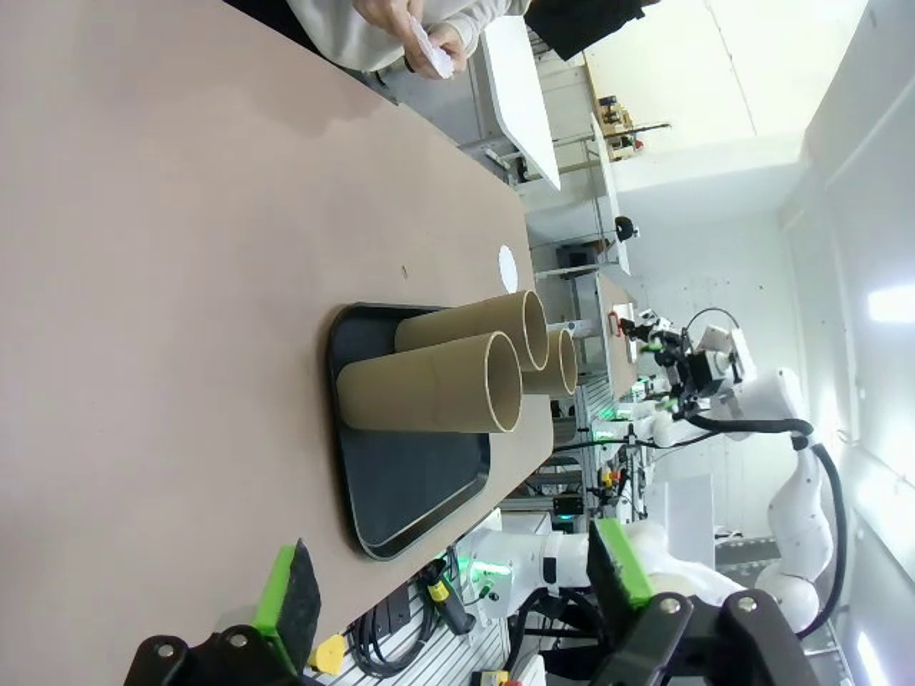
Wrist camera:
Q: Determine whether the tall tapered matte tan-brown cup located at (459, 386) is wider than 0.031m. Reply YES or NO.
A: YES.
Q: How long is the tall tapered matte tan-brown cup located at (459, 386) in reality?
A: 0.166m.
